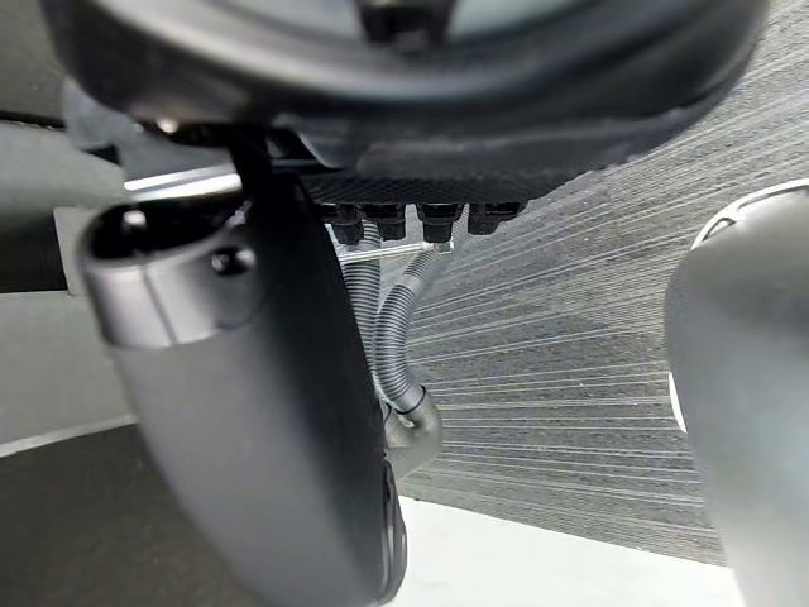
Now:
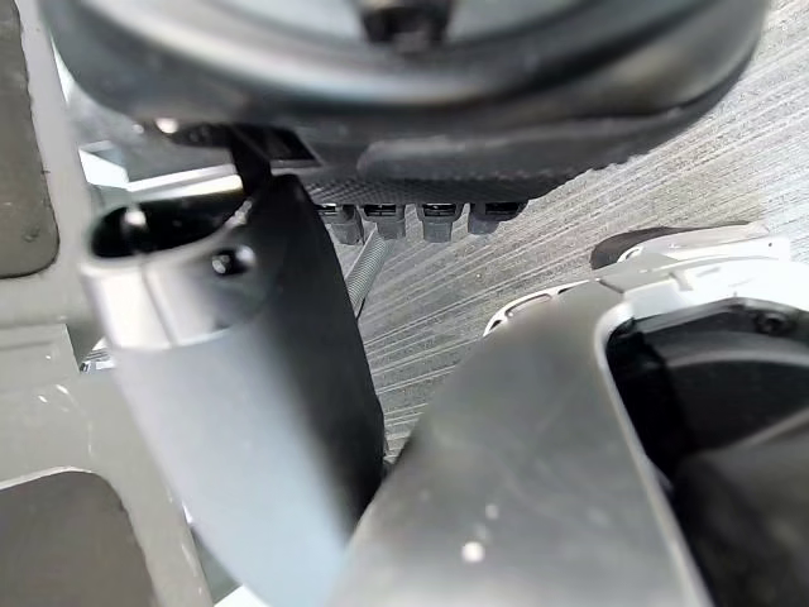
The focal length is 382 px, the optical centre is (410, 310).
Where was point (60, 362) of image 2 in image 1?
hidden
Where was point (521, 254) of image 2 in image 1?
[647, 218]
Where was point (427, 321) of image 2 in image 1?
[510, 288]
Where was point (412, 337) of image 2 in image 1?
[489, 303]
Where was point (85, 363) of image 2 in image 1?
hidden
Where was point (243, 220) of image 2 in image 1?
on the gripper
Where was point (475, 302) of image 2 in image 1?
[575, 271]
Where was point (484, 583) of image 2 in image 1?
out of view
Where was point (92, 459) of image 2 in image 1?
hidden
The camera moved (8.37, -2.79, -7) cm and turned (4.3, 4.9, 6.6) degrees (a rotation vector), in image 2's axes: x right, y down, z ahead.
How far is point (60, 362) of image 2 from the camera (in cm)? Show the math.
Same point in image 1: hidden, so can't triangulate
Depth by eye: about 21.0 cm
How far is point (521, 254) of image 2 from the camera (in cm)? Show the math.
Same point in image 1: (647, 218)
Lens distortion: small
Without the rotation = (647, 218) rotated by (-4.3, -4.9, -6.6) degrees = (591, 228)
Disparity in x = 591 - 521 = 70 px
Pixels from centre = 591 - 410 = 181 px
Depth = (focal length * move right - pixels from centre * move ahead) / disparity = (382 * 8.37 - 181 * (-7)) / 70 = (3197.34 - (-1267)) / 70 = 4464.34 / 70 = 63.8 cm
